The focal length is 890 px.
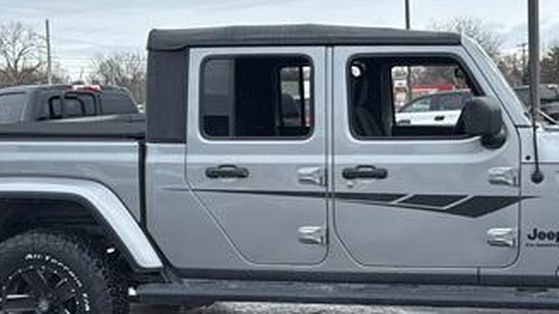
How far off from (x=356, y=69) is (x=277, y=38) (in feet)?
1.60

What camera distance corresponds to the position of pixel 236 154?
5137 millimetres

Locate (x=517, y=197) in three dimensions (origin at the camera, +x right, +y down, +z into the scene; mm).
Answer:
(1290, 216, 4743)

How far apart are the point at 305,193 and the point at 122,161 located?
1.10 meters

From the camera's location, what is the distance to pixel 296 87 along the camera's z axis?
214 inches

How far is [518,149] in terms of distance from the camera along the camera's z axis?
15.6 feet

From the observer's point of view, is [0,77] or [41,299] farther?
[0,77]

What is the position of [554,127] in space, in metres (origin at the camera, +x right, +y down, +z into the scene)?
(1.55, -0.17, 4.91)

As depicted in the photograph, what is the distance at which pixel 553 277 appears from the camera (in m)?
4.76

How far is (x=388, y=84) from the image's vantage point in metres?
5.62

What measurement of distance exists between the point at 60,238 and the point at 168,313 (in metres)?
1.82

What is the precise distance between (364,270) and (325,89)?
1.06 m

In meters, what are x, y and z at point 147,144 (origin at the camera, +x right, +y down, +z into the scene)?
(-0.77, -0.07, 5.29)

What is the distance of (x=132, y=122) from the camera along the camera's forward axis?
20.7 ft

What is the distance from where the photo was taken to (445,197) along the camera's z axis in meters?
4.82

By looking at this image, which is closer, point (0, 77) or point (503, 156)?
point (503, 156)

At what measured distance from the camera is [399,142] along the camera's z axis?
4949 mm

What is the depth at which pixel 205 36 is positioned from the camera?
525 cm

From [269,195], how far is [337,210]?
0.41 metres

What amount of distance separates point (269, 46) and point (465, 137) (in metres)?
1.25
